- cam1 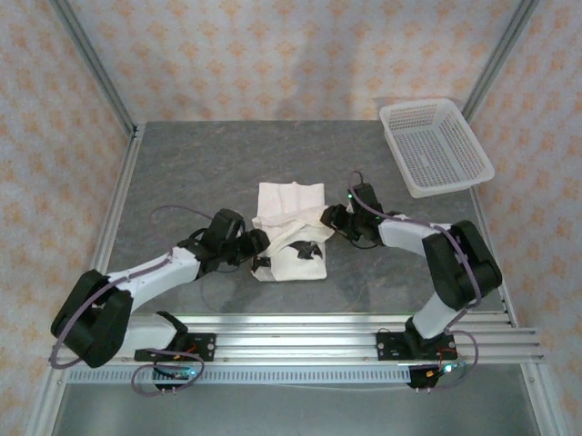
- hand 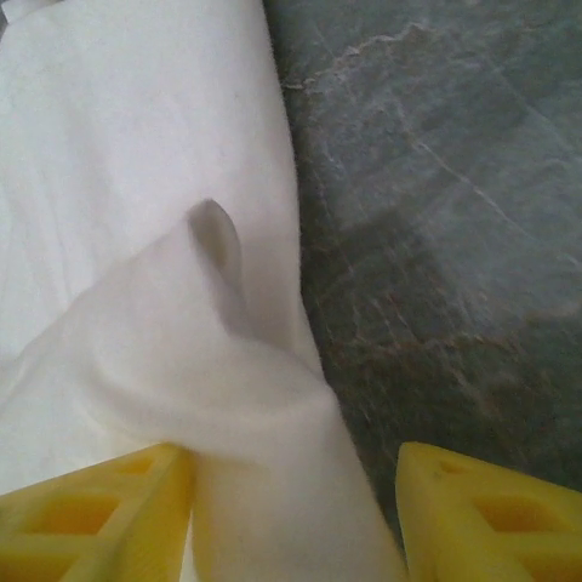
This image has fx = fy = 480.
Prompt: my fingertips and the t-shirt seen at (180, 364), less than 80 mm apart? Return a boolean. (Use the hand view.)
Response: true

